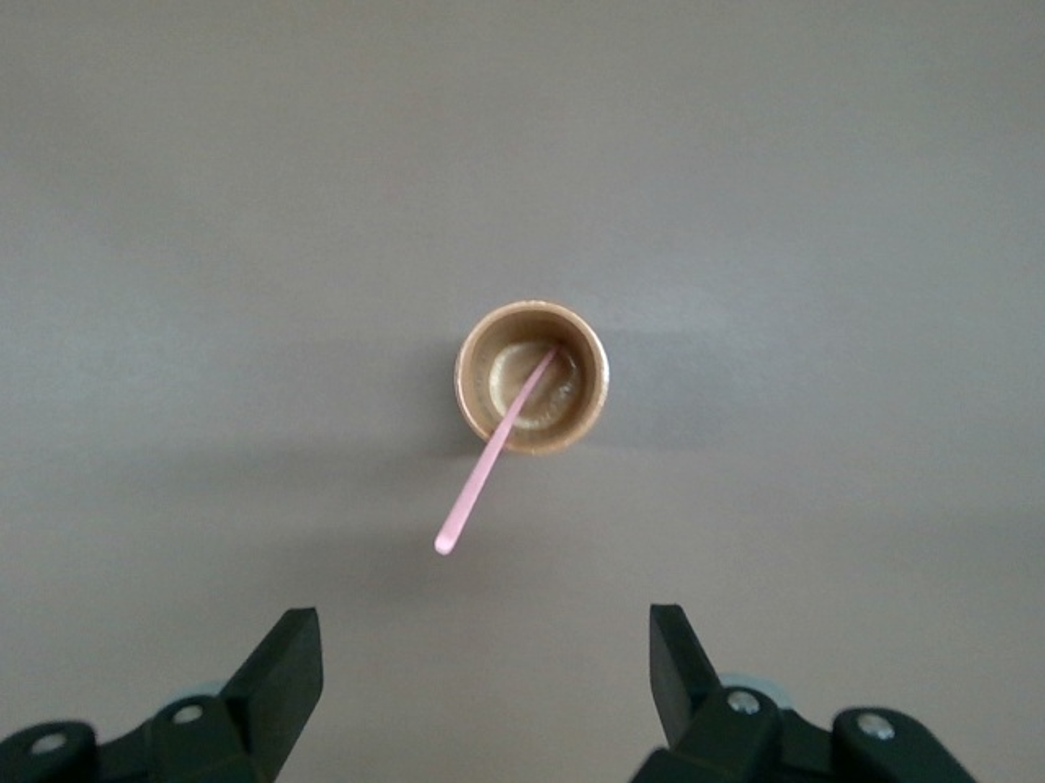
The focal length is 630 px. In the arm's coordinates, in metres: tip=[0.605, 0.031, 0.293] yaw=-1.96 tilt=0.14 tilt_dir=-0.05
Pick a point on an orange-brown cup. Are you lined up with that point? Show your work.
Orange-brown cup: at (495, 374)
Going straight down, the gripper lands at: (526, 482)
Offset right in the picture ≈ -0.018 m
Offset up in the picture ≈ 0.076 m
Picture right, in the arm's axes = (cos(yaw), sin(yaw)) = (cos(-1.96), sin(-1.96)) = (-0.379, -0.925)
Picture up, in the arm's axes = (-sin(yaw), cos(yaw)) = (0.925, -0.379)
Move = offset right × picture right + offset up × picture up = -0.018 × (-0.379, -0.925) + 0.076 × (0.925, -0.379) = (0.077, -0.012) m
Target = tip + move = (0.605, 0.031) + (0.077, -0.012) = (0.682, 0.019) m
Distance to move = √(0.077² + (-0.012)²) = 0.078 m
Lined up (within 0.02 m)? 0.078 ≥ 0.02, so no
